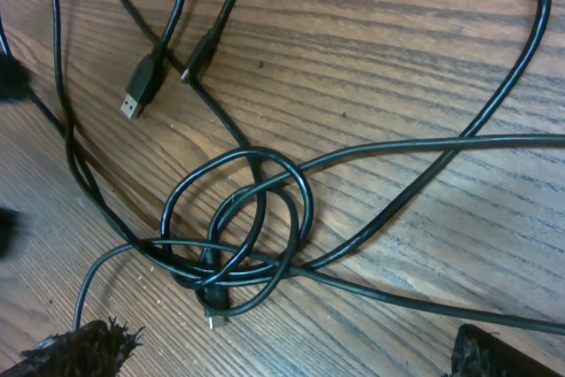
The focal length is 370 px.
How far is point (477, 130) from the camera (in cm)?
15.9
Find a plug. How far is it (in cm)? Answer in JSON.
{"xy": [148, 76], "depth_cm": 22.9}
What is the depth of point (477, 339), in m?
0.085
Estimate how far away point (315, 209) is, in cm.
18.6
